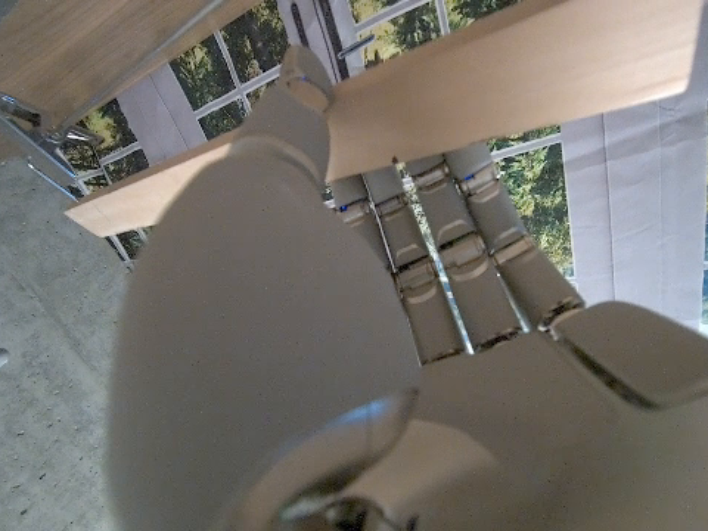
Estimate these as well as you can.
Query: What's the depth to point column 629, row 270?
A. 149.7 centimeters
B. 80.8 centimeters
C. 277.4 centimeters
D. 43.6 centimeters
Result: D
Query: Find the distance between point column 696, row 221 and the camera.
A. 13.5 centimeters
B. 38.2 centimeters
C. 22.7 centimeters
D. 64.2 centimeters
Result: B
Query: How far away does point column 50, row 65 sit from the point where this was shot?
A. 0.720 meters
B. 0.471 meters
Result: B
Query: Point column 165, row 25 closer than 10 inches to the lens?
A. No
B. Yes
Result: A
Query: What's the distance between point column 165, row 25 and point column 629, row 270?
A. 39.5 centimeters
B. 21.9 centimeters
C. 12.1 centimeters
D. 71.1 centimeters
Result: D
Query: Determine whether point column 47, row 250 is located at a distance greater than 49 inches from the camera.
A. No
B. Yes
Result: A
